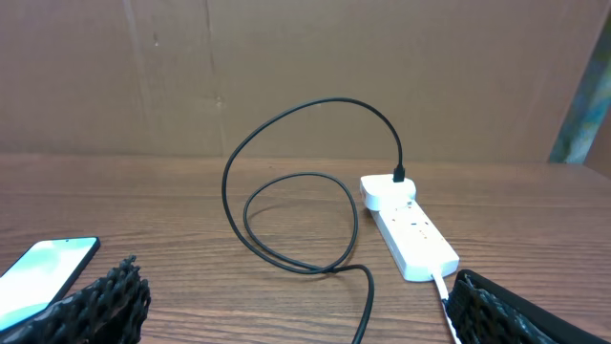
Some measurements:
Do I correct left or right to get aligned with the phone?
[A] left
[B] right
[A] left
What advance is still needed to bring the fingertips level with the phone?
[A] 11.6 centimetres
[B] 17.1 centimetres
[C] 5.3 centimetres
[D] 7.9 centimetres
[B] 17.1 centimetres
